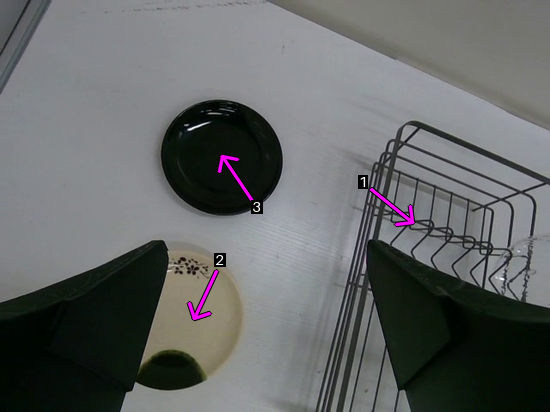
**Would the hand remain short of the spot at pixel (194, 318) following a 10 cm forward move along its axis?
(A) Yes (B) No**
(B) No

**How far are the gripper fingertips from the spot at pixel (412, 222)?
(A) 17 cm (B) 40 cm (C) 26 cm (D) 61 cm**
(B) 40 cm

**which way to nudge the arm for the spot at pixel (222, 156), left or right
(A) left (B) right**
(A) left

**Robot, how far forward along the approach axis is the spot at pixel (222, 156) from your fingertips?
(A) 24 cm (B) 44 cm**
(A) 24 cm

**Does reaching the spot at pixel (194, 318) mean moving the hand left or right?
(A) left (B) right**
(A) left

